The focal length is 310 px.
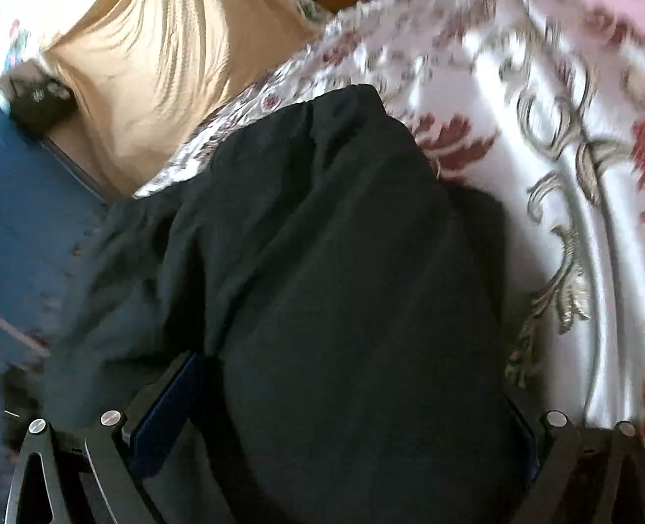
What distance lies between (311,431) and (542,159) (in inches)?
6.01

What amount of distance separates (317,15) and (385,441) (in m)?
1.48

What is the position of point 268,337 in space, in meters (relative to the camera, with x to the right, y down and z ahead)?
(-0.016, 0.023, 0.090)

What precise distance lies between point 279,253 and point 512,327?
9.1 centimetres

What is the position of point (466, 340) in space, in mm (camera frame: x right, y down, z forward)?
(37, 20, 71)

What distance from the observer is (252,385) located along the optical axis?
8.5 centimetres

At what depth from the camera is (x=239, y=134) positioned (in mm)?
156

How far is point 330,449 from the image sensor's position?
6.6 centimetres

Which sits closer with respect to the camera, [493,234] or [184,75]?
[493,234]

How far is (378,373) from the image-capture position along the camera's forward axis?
7.1 centimetres

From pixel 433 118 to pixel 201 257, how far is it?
0.618 ft

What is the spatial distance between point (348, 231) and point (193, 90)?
1195mm

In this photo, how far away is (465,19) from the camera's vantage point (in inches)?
10.44

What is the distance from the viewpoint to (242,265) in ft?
0.35

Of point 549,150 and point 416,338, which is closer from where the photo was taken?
point 416,338

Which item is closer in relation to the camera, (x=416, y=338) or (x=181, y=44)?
(x=416, y=338)

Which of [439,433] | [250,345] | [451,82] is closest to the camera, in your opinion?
[439,433]

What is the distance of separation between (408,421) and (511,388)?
3.9 cm

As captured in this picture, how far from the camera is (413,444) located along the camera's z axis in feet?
0.19

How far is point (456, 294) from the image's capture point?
3.09 inches

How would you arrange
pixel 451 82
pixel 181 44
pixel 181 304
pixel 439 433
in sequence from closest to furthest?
1. pixel 439 433
2. pixel 181 304
3. pixel 451 82
4. pixel 181 44

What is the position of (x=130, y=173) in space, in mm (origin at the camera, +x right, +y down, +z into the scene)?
(-852, -392, 1123)

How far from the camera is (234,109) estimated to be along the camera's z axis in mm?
773
